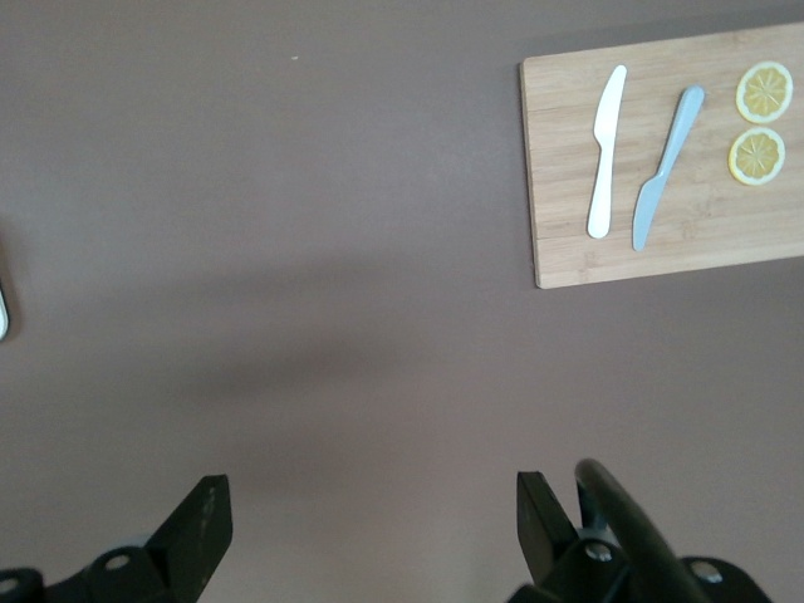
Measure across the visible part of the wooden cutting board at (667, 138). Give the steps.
True span ≈ 23.9 cm
Edge pixels: (656, 42), (684, 269)
Apparent span = √((684 − 656)² + (269 − 42)²) = 229 px
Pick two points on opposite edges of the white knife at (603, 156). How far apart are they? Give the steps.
True span ≈ 17.0 cm
Edge pixels: (595, 238), (613, 70)
Apparent span = √((613 − 595)² + (238 − 70)²) = 169 px
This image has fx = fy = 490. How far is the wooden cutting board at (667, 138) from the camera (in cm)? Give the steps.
Distance = focal length × true span / apparent span = 490 × 23.9 / 229 = 51.1 cm
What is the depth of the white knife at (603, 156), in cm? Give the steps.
Distance = focal length × true span / apparent span = 490 × 17.0 / 169 = 49.3 cm
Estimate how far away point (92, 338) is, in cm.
54.1
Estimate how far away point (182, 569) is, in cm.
11.9
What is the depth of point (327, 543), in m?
0.59
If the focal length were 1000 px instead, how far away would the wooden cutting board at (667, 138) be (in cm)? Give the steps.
Distance = focal length × true span / apparent span = 1000 × 23.9 / 229 = 104.4 cm
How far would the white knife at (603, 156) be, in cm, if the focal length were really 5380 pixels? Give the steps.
Distance = focal length × true span / apparent span = 5380 × 17.0 / 169 = 541.2 cm
